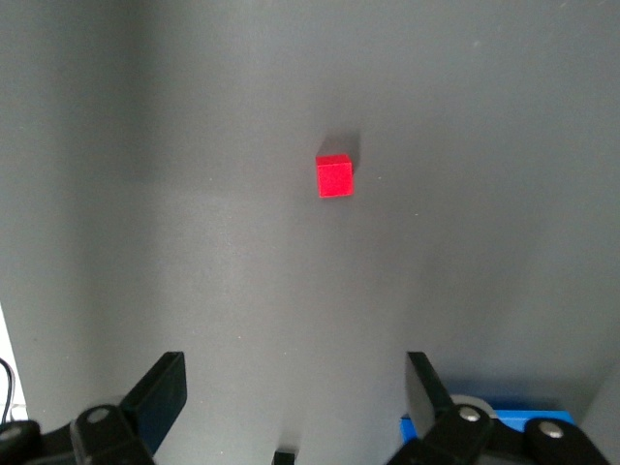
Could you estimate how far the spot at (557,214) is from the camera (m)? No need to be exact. ~0.46 m
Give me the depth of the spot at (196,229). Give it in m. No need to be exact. ~0.45 m
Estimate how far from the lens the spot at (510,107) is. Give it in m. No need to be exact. ~0.40 m
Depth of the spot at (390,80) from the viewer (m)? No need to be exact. ~0.39 m
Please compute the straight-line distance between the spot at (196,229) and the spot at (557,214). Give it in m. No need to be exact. ~0.44 m
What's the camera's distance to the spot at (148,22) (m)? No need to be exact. ~0.35 m
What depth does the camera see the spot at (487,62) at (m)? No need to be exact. ~0.38 m
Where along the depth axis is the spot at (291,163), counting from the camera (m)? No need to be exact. ~0.42 m
